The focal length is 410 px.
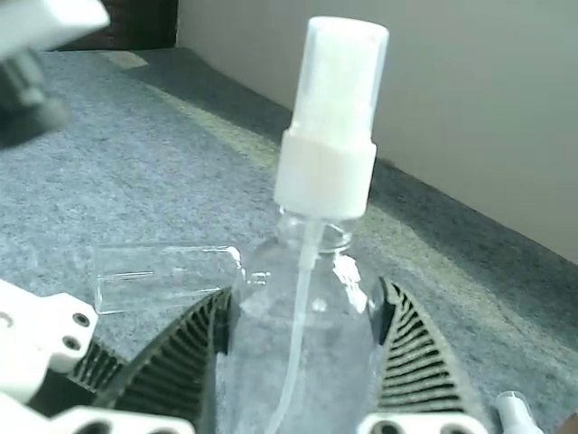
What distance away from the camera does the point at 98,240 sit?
0.296 metres

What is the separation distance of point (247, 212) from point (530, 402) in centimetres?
25.1

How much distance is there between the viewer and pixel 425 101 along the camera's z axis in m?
0.456

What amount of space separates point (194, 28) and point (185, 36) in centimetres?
2.7

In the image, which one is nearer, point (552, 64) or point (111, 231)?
point (111, 231)

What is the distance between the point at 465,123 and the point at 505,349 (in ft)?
0.799

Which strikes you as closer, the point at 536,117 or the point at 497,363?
the point at 497,363

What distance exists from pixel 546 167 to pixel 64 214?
432mm

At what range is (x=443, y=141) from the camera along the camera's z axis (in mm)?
458

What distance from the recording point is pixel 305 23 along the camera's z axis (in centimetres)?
52.3

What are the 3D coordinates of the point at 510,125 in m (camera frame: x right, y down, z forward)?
(0.211, -0.092, 0.409)

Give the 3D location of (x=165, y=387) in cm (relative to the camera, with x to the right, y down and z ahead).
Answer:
(-2.7, 3.4, 8.1)

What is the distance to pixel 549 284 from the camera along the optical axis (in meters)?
0.370

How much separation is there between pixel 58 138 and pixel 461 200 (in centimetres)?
42.7

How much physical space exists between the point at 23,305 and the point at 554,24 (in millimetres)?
439

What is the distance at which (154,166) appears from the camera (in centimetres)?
39.0

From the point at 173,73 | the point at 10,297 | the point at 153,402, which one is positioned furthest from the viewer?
the point at 173,73

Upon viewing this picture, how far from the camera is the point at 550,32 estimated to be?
36.6 centimetres

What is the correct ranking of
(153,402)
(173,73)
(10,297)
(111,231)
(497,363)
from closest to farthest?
1. (153,402)
2. (10,297)
3. (497,363)
4. (111,231)
5. (173,73)

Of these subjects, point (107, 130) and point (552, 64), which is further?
point (107, 130)

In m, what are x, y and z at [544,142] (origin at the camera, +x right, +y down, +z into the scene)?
(0.236, -0.073, 0.395)

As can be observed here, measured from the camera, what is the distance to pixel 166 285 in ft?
0.901

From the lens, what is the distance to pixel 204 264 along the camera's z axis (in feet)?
0.979
